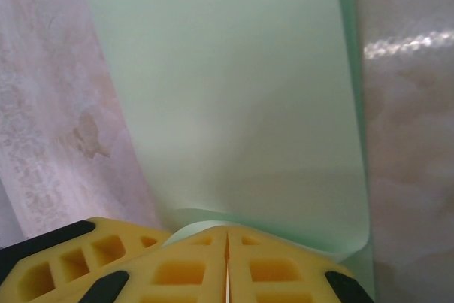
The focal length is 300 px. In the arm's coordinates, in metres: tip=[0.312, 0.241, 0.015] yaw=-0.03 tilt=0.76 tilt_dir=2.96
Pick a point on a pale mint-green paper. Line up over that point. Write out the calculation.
Pale mint-green paper: pixel (222, 41)
Where the gripper would land: (244, 227)
Offset right in the image ≈ -0.007 m
Offset up in the image ≈ 0.059 m
Image right, in the arm's axes = (cos(yaw), sin(yaw)) = (cos(-0.03), sin(-0.03)) = (1.000, -0.030)
Image up, in the arm's axes = (-sin(yaw), cos(yaw)) = (0.030, 1.000)
Move = offset right · image right + offset up · image up = -0.007 · (1.000, -0.030) + 0.059 · (0.030, 1.000) = (-0.005, 0.059) m
Target = tip + move = (0.312, 0.241) + (-0.005, 0.059) = (0.307, 0.300) m
Length of the move = √((-0.005)² + 0.059²) = 0.059 m
Lined up to begin with (within 0.02 m)? 0.059 ≥ 0.02, so no
